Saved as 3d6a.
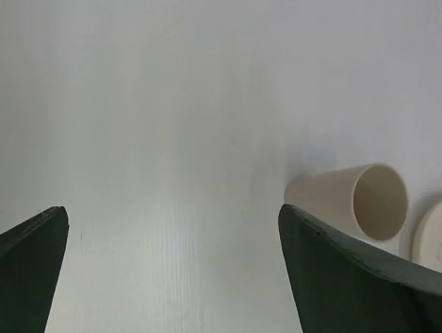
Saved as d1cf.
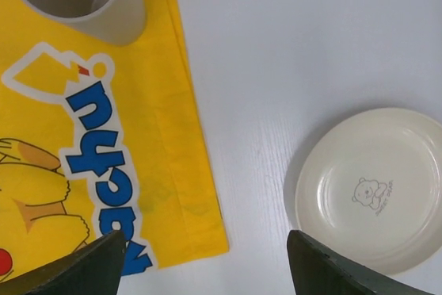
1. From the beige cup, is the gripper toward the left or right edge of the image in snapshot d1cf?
right
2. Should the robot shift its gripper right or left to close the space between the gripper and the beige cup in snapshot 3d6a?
right
